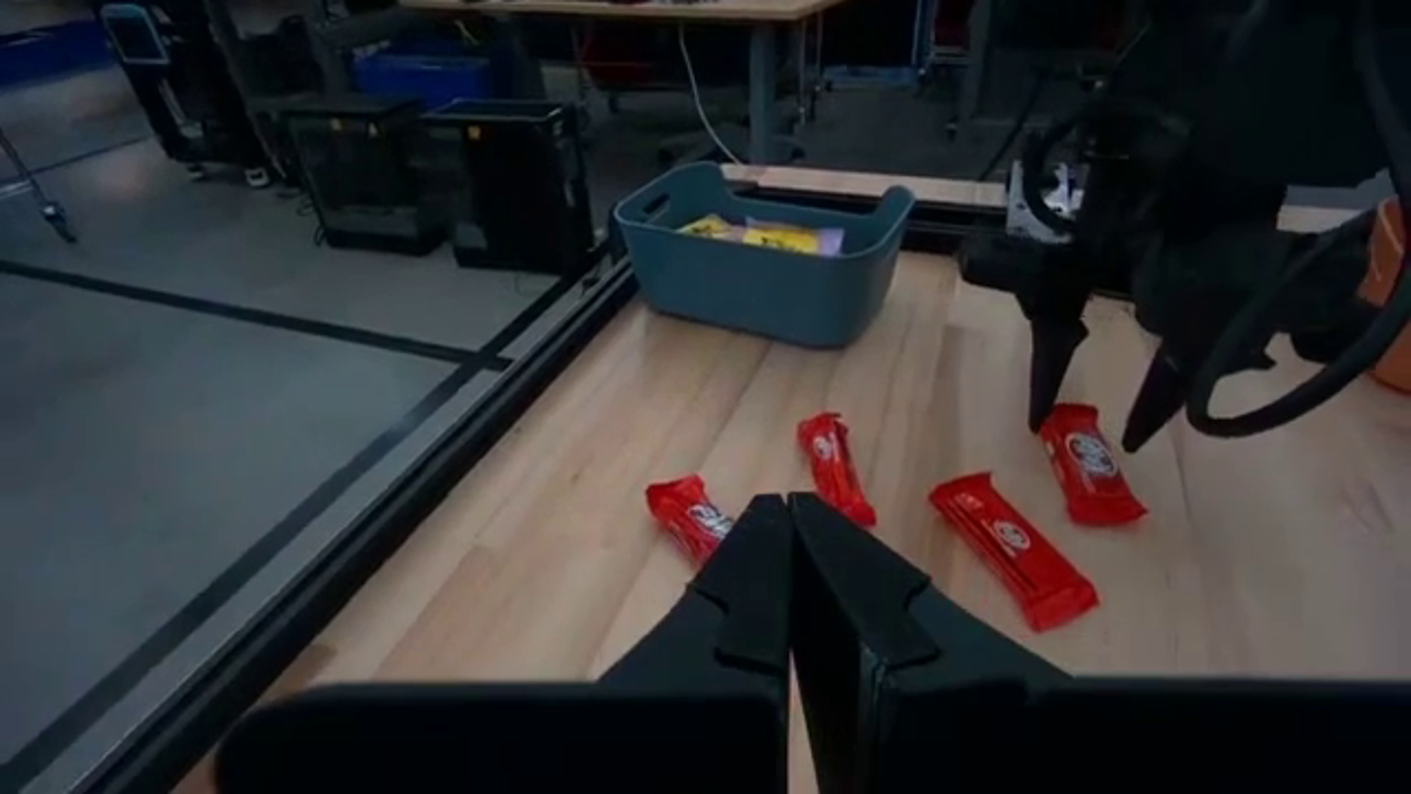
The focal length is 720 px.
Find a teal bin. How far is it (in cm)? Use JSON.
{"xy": [801, 298], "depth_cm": 48.4}
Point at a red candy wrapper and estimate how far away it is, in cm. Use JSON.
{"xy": [1054, 594], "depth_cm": 32.4}
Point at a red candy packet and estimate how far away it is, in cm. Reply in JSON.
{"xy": [1105, 506], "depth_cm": 36.3}
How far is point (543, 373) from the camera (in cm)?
49.0
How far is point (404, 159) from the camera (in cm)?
252.9
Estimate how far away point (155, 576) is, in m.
1.47
